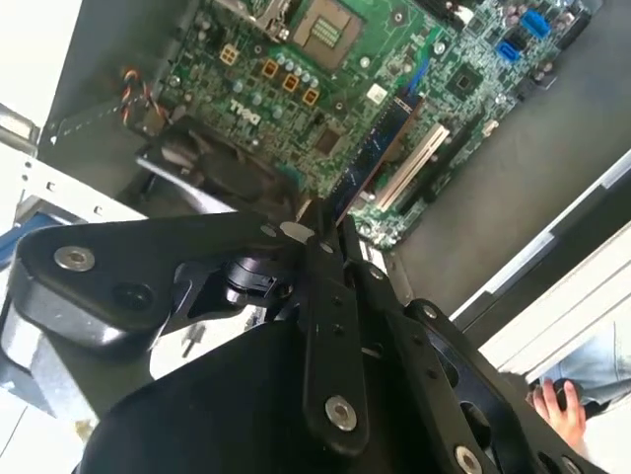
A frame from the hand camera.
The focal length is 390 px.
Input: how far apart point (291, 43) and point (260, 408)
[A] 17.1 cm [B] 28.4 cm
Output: B
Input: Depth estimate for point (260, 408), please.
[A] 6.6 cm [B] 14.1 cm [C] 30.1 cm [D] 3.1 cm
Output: A
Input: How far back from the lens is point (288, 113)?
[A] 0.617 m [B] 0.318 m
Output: B
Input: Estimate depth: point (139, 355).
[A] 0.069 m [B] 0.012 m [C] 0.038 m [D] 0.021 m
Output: A
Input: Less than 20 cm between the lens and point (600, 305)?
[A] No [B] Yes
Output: A
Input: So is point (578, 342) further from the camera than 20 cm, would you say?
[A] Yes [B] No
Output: A
